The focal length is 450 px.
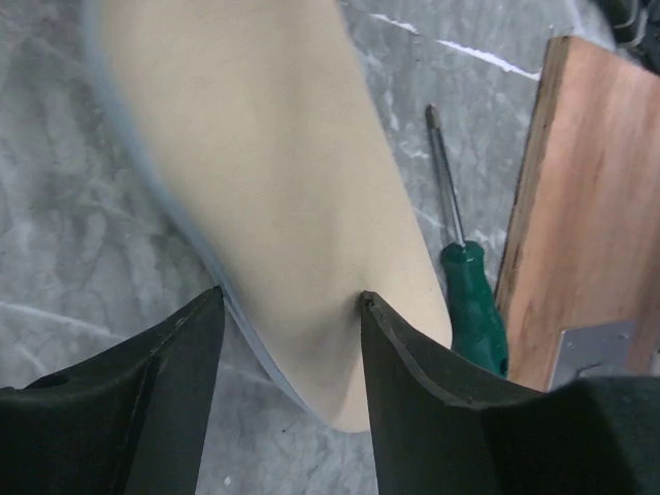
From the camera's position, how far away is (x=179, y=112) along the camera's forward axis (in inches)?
4.15

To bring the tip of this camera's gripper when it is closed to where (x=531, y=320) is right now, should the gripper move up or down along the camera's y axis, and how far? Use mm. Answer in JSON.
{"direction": "down", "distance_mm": 27}

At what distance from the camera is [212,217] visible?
0.379 ft

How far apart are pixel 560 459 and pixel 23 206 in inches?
6.02

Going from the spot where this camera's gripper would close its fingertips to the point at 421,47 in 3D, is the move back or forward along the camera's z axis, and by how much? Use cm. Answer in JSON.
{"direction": "forward", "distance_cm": 5.8}

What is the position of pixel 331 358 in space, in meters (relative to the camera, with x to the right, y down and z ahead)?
(0.000, 0.034, 0.139)

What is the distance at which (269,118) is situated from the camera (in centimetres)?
11.6

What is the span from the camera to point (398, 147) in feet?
0.695

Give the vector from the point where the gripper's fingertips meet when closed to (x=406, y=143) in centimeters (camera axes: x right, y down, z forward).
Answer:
(5.0, -6.7, 6.5)

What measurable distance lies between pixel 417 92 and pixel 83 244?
157mm

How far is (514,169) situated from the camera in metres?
0.264

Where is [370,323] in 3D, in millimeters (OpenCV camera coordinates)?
(10, 19, 116)

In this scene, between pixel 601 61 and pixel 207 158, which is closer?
pixel 207 158

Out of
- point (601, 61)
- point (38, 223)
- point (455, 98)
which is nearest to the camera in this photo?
point (38, 223)

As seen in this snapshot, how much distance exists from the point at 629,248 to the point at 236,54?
0.333m

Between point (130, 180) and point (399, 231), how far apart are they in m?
0.092

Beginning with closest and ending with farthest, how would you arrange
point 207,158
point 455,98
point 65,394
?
point 65,394
point 207,158
point 455,98

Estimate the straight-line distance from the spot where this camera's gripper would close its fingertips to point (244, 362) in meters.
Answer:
0.058

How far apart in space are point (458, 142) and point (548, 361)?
0.170 meters

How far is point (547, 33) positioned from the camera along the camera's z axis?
25.3 cm

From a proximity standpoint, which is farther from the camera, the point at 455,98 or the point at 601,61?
the point at 601,61

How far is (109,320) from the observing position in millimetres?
156

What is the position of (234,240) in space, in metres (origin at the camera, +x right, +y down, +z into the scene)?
(-0.025, -0.002, 0.118)

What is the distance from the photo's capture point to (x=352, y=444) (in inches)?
9.44

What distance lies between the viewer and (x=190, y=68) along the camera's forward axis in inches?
4.11

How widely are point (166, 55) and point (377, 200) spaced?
7.1 cm
